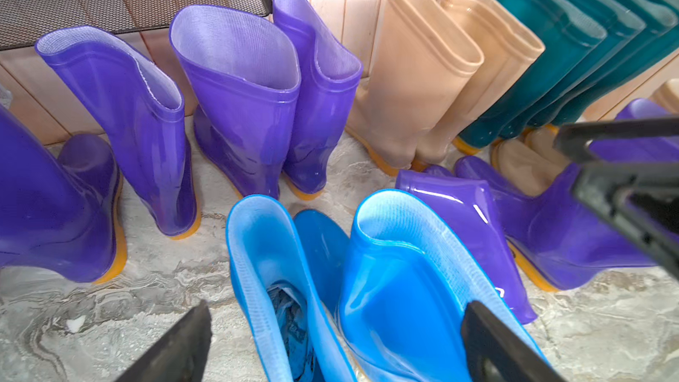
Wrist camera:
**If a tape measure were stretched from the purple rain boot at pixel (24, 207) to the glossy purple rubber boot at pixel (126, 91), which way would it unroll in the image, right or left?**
right

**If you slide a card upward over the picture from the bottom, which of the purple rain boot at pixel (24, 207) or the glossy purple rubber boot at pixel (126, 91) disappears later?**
the glossy purple rubber boot

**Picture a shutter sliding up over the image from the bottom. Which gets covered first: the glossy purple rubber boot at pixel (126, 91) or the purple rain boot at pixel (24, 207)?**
the purple rain boot

